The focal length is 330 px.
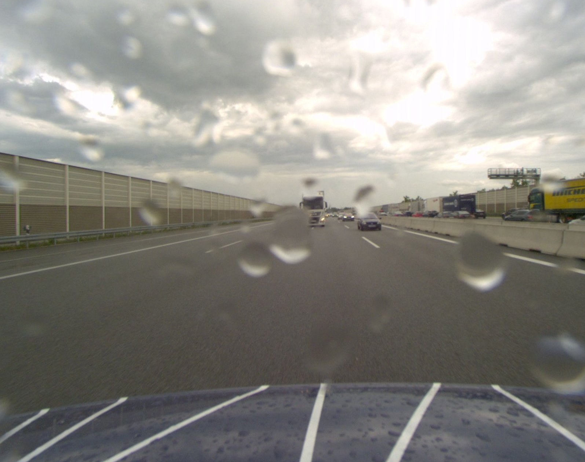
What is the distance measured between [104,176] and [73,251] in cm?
1392

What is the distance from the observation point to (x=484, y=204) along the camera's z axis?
244 ft

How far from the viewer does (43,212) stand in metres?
24.3

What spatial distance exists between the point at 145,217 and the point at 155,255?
2370cm

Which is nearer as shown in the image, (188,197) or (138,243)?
(138,243)

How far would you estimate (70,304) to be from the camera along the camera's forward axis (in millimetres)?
7092

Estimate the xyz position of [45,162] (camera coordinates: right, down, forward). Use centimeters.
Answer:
(-1665, -473, 2452)

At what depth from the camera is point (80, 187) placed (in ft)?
91.2

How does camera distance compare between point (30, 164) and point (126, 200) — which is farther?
point (126, 200)

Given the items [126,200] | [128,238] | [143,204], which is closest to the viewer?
[128,238]

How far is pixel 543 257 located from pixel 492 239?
11.7ft

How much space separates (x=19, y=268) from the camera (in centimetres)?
1312

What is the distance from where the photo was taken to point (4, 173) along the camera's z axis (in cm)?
2169

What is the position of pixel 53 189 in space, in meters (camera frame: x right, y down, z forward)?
(-16.58, -2.98, 25.26)

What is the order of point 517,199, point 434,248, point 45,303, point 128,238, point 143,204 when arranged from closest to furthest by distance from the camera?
point 45,303 < point 434,248 < point 128,238 < point 143,204 < point 517,199

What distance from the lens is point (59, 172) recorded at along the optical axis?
25.8 meters

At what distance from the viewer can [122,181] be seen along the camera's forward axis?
3318 centimetres

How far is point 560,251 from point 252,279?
29.8 ft

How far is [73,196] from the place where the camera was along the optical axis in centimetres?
2717

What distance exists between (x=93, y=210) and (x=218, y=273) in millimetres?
23865

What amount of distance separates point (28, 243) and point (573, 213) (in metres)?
40.7

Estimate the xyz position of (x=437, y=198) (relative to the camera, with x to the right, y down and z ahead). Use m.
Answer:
(27.29, -6.08, 59.69)

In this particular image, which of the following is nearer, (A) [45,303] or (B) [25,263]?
(A) [45,303]
